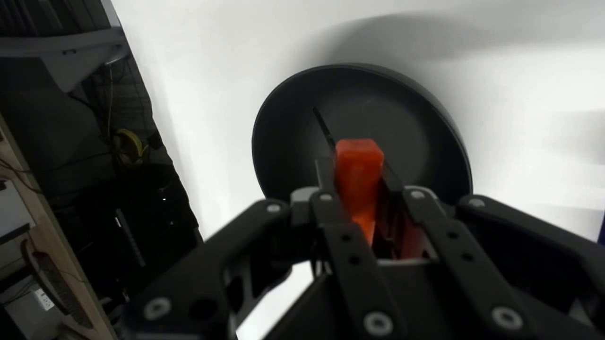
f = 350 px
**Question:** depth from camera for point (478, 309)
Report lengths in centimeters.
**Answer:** About 7.3 cm

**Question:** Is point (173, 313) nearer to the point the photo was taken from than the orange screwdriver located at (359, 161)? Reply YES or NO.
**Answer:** YES

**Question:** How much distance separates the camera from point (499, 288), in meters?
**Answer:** About 0.079 m

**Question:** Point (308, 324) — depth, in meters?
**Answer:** About 0.078 m

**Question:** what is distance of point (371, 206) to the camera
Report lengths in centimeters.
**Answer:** About 15.7 cm

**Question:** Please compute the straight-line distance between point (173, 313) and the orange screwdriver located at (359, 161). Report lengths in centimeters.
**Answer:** About 9.4 cm

